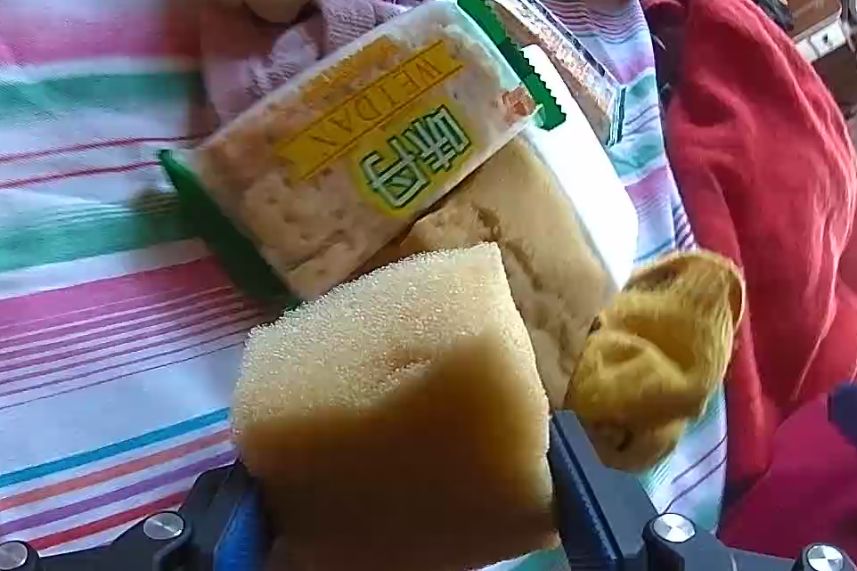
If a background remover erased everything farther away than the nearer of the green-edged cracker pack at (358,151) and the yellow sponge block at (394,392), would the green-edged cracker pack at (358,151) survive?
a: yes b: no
b
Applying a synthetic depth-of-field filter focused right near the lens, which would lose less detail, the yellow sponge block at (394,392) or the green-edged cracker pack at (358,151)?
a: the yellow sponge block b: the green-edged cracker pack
a
